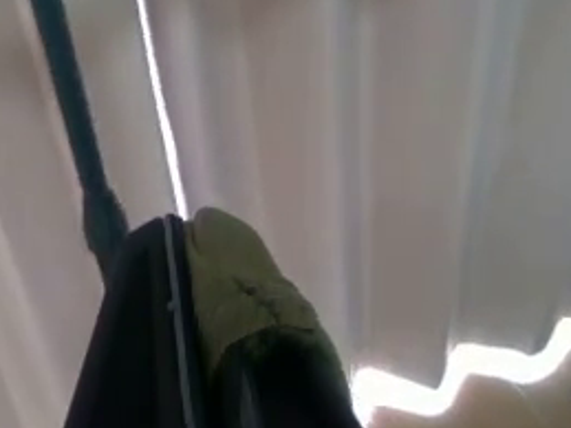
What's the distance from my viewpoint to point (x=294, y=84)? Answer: Somewhere near 84.4 centimeters.
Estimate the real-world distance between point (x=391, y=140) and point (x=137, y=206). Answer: roughly 33.3 centimeters
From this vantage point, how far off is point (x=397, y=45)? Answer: It's 88.2 centimeters away.
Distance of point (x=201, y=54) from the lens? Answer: The depth is 78.4 centimeters.
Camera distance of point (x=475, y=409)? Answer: Roughly 130.0 centimeters.
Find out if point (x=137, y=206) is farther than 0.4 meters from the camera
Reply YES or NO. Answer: YES
